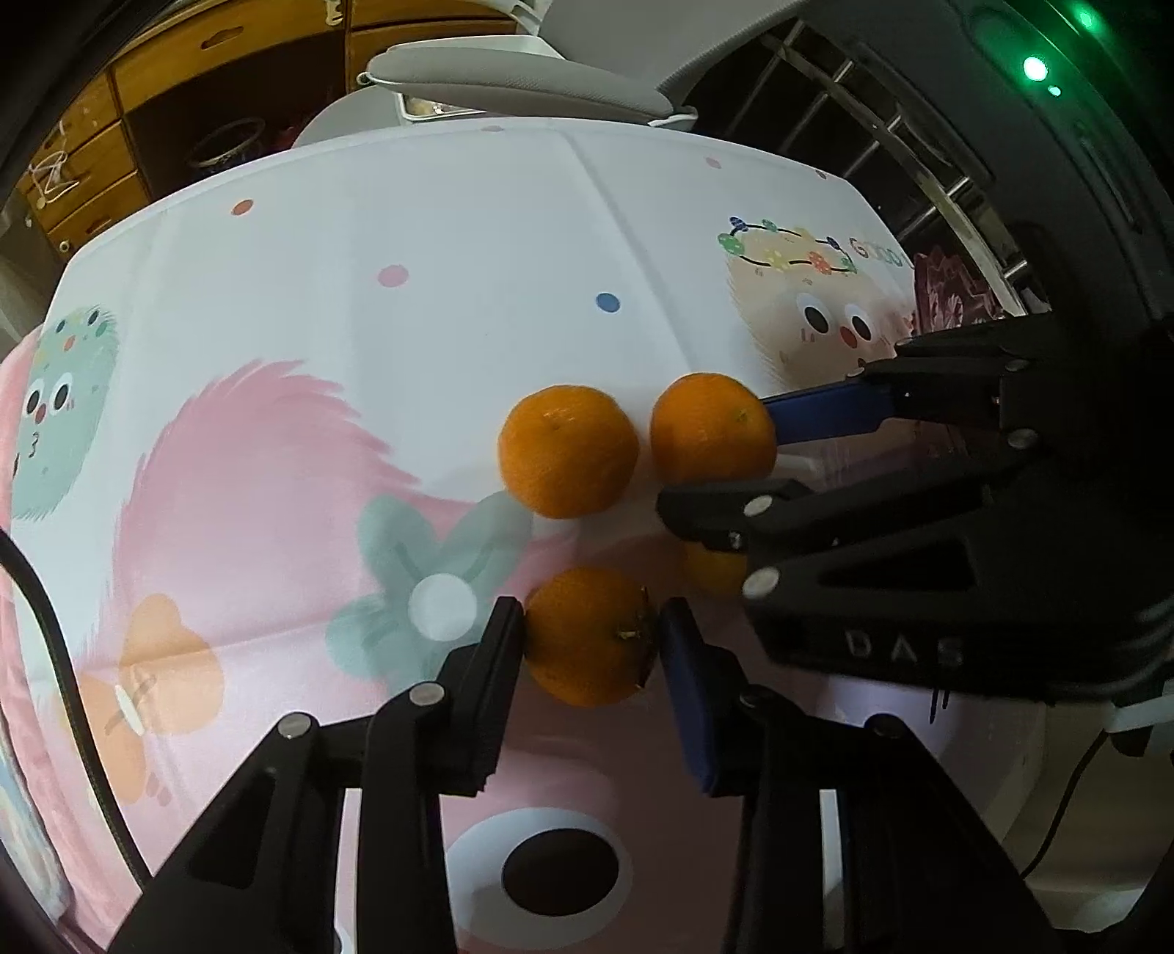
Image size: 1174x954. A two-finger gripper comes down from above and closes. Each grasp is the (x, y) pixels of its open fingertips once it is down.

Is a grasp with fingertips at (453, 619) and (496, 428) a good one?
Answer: No

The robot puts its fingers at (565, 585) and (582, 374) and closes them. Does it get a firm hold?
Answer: Yes

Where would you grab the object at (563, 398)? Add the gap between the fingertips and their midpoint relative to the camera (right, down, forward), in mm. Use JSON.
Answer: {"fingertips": [[477, 412], [637, 522]], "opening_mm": 63, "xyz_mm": [-9, -10, 144]}

